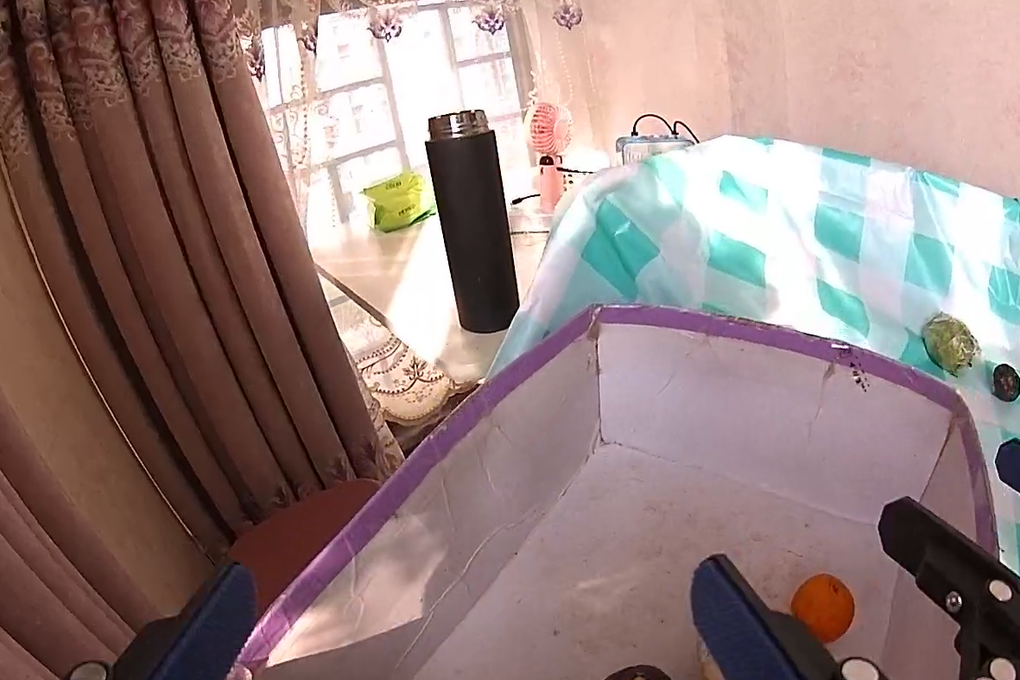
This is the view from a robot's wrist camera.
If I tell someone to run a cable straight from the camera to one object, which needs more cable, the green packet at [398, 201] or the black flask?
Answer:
the green packet
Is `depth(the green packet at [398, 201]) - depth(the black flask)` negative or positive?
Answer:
positive
